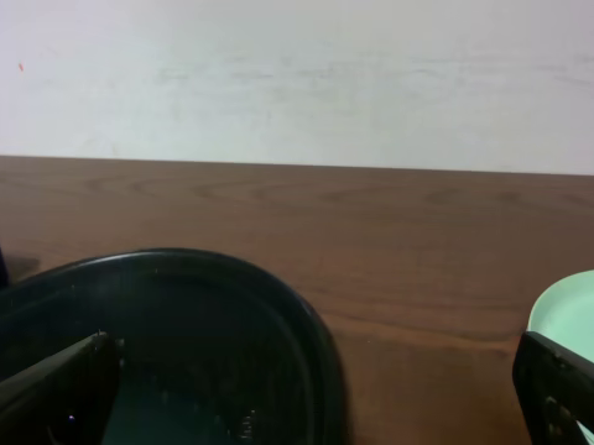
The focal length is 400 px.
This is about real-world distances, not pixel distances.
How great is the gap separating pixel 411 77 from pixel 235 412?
452 millimetres

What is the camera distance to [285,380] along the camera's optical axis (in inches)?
11.35

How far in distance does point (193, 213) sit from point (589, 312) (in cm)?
43.5

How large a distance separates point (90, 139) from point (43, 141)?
0.372 ft

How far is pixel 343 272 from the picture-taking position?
1.302 feet

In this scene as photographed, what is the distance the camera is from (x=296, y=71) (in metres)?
0.567

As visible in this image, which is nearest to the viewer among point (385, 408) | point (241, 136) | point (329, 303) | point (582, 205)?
point (385, 408)

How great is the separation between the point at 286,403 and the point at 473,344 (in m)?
0.150

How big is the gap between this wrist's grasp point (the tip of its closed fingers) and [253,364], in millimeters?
225

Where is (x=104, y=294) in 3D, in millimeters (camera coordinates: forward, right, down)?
(388, -183, 69)

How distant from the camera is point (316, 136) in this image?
604 mm

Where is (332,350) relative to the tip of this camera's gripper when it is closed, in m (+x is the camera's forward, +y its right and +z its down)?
(0.209, 0.024, 0.063)

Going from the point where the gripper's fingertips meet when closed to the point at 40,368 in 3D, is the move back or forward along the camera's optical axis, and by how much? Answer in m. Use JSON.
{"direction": "back", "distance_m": 0.021}

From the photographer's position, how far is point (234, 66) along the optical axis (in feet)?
1.932

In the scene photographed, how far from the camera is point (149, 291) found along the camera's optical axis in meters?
0.386

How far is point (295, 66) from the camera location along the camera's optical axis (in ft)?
1.847

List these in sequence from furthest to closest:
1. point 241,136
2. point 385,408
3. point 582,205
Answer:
point 241,136 > point 582,205 > point 385,408

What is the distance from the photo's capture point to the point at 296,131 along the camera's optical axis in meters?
0.609

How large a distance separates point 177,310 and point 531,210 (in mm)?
407

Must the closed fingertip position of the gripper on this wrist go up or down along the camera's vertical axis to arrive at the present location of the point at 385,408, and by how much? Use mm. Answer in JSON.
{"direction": "down", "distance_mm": 90}

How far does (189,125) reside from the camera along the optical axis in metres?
0.658

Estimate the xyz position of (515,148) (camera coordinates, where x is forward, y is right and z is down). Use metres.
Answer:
(0.529, 0.295, -0.099)

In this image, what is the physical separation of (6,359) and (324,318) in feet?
0.855

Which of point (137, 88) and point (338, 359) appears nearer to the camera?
point (338, 359)

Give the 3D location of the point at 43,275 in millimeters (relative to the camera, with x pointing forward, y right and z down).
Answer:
(402, -249, 52)

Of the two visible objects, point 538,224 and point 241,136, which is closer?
point 538,224

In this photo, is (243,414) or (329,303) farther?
(329,303)
